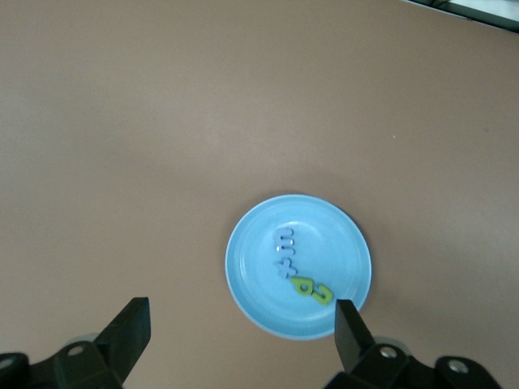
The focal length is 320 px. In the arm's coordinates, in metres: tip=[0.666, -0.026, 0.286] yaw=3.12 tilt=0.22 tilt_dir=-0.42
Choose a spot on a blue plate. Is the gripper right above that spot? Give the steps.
Blue plate: pixel (252, 276)
Spot straight below the gripper: (297, 241)
Error right in the picture ≈ -0.066 m
Error up in the picture ≈ -0.053 m
Picture right, in the arm's axes = (cos(yaw), sin(yaw)) = (cos(3.12), sin(3.12)) = (-1.000, 0.022)
Picture up, in the arm's axes = (-sin(yaw), cos(yaw)) = (-0.022, -1.000)
Move = error right × picture right + error up × picture up = -0.066 × (-1.000, 0.022) + (-0.053) × (-0.022, -1.000) = (0.067, 0.052) m
Goal = tip + move = (0.666, -0.026) + (0.067, 0.052) = (0.733, 0.026) m
Distance to move = √(0.067² + 0.052²) = 0.085 m
Lined up (within 0.02 m)? 0.085 ≥ 0.02, so no
